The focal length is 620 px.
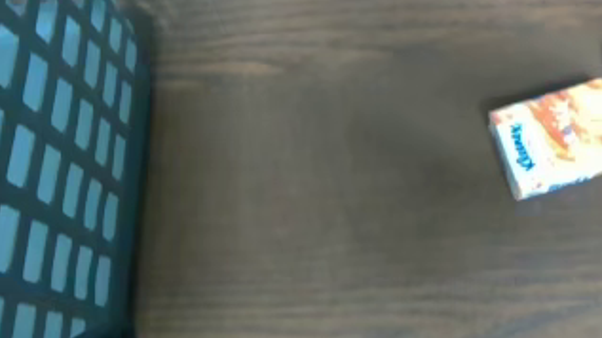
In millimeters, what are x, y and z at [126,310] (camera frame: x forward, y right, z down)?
(409, -106, 87)

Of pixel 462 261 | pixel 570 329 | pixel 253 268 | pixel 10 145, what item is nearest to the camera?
pixel 10 145

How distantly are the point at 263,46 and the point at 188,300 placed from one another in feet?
0.601

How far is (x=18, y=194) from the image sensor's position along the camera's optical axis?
0.288 metres

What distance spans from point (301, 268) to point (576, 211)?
0.565ft

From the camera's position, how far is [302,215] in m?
0.402

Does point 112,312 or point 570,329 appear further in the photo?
point 112,312

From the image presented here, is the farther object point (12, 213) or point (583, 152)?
point (583, 152)

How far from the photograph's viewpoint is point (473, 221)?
0.371m

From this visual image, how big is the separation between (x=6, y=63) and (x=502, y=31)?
11.65 inches

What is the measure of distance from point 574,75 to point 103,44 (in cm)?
29.4

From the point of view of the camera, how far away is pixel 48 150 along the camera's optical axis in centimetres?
31.3

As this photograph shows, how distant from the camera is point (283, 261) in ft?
1.299

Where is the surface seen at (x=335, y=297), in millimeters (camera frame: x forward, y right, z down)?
(379, 22, 77)

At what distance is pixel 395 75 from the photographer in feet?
1.373

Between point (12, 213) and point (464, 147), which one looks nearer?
point (12, 213)

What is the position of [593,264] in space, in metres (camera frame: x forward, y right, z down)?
(0.343, 0.171, 0.057)

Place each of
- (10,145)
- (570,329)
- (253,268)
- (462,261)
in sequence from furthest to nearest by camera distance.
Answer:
(253,268)
(462,261)
(570,329)
(10,145)

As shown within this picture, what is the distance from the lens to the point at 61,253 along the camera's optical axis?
12.77 inches

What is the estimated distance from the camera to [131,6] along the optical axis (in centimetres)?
50.1

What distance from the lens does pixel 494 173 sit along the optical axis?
1.236 ft

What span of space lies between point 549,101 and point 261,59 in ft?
0.678

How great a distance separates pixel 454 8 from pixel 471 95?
0.071 metres
